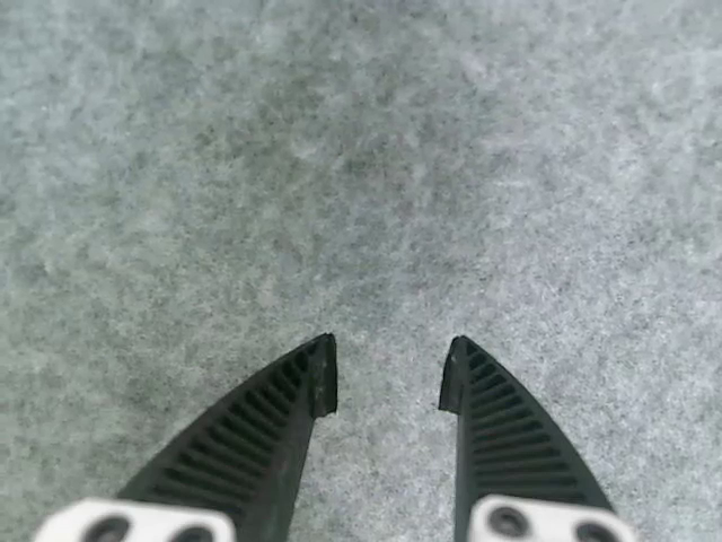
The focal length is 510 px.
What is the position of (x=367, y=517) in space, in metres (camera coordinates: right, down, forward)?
(-0.001, 0.076, 0.157)

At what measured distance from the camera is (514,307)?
0.15m

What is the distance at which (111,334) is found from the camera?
0.14 metres

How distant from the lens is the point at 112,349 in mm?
145

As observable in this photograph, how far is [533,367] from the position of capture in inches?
6.14

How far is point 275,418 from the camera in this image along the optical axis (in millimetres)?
99

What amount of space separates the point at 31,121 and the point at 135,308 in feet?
0.19

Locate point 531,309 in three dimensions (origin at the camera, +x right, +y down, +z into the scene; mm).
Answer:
(48, 12, 154)

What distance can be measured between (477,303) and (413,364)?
27 millimetres

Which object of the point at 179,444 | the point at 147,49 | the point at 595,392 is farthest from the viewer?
the point at 595,392

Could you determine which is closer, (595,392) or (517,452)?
(517,452)

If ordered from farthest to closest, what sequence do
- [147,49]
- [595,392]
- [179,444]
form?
[595,392], [147,49], [179,444]

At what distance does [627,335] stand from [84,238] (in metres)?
0.16

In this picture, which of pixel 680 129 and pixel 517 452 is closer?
pixel 517 452

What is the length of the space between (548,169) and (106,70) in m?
0.13

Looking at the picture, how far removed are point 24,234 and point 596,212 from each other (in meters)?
0.16

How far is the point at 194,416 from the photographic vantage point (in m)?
0.15

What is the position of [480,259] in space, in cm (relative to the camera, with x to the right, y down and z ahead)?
(3.2, -0.4, 15.1)

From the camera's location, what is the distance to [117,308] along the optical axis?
0.14m

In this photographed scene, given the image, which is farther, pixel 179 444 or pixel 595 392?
pixel 595 392

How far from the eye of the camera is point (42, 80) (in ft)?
0.45

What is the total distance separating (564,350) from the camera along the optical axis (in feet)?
0.51

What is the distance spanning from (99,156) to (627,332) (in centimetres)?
16.2
